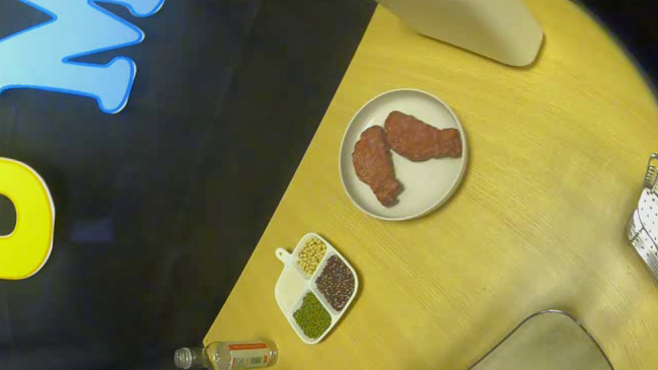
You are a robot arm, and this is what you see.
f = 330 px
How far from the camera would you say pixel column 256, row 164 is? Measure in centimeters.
63.1 cm
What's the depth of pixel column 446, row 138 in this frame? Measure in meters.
0.409 m
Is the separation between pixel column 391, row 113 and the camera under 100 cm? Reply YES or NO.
YES
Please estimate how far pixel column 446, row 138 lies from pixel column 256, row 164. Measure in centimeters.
37.4 cm
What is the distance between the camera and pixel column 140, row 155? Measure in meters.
0.500 m
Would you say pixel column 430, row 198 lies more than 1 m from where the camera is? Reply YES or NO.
NO
